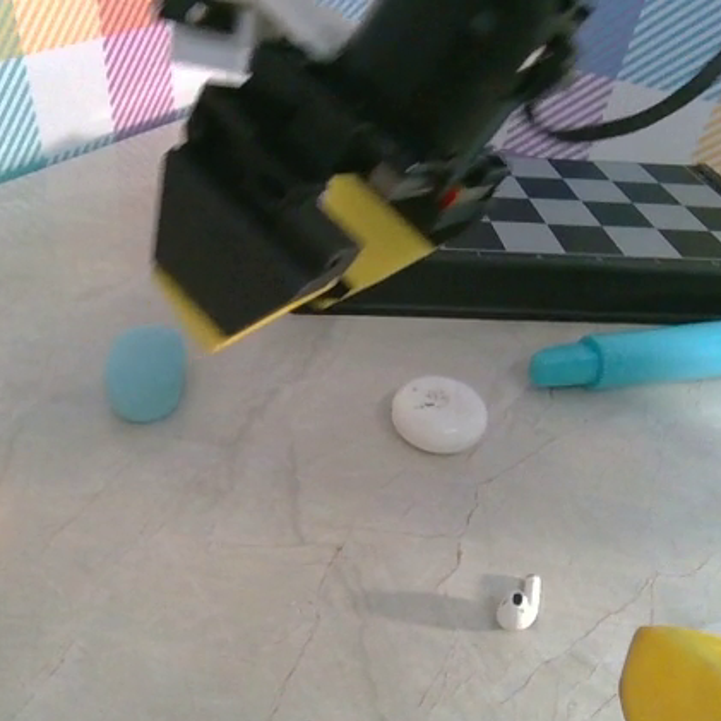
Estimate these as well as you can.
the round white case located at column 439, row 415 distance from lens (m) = 0.344
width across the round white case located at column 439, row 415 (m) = 0.050
